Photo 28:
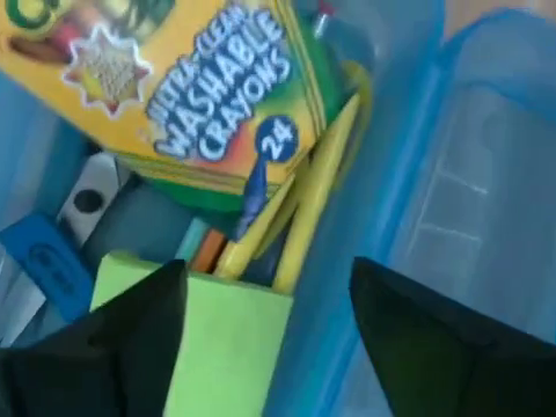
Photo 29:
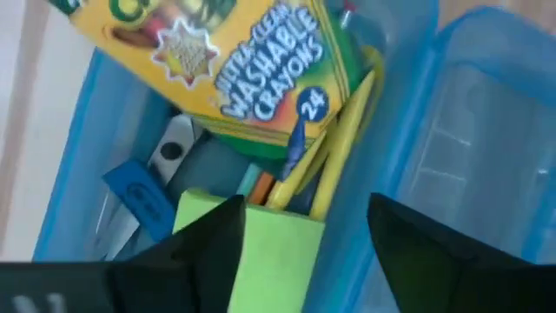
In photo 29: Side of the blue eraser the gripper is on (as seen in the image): right
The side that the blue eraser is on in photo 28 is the left.
